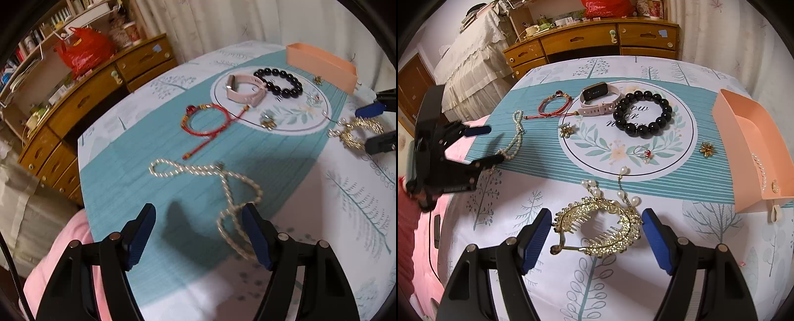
farther one between the spot at (325, 169) and the spot at (267, 107) - the spot at (267, 107)
the spot at (154, 104) behind the spot at (131, 207) (depth) - 9.5 centimetres
the spot at (267, 107) / the spot at (300, 274) distance - 19.7 centimetres
the spot at (300, 274) depth estimate - 7.9 centimetres
3D distance between the spot at (154, 104) and the spot at (310, 230) - 28.3 centimetres
the spot at (297, 82) distance from viewpoint - 17.9 centimetres
estimated depth of the spot at (310, 230) - 9.5 centimetres
